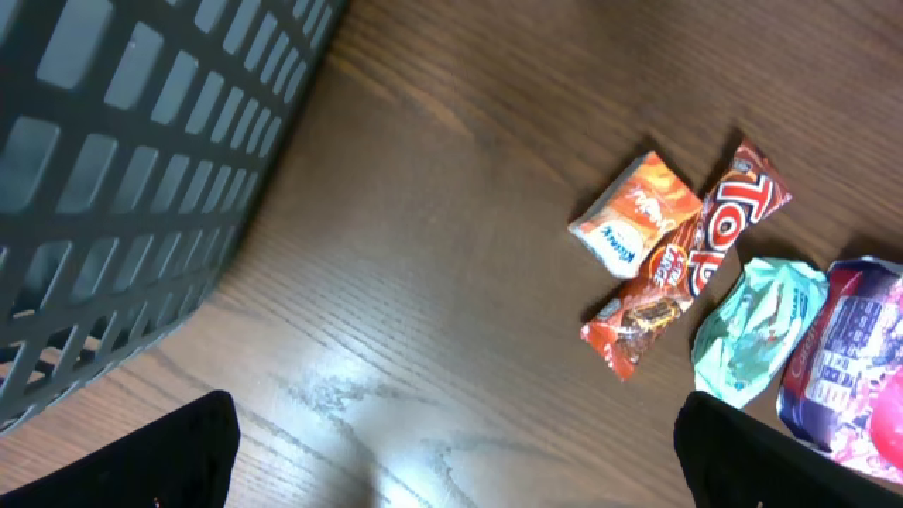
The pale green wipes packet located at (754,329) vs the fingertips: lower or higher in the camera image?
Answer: Higher
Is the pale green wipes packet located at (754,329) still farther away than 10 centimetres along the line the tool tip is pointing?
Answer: Yes
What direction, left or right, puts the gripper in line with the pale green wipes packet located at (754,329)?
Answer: right
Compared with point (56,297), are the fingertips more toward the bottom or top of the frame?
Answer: Bottom
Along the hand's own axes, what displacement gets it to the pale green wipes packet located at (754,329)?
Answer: 20.1 centimetres right; 10.6 centimetres down; 18.1 centimetres forward
